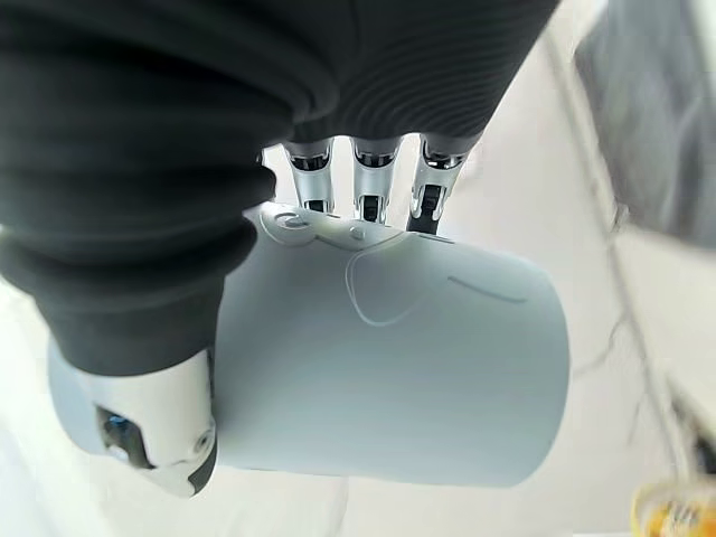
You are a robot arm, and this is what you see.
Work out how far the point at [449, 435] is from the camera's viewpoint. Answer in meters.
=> 0.110 metres.
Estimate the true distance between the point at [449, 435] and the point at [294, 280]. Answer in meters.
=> 0.068 metres.
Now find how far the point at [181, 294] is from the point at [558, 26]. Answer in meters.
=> 0.609 metres.
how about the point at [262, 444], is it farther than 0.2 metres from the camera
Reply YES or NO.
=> NO.
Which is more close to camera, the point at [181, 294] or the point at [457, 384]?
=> The point at [181, 294].
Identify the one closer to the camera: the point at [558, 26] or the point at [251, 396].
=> The point at [251, 396].
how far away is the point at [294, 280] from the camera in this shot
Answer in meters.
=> 0.099 metres.
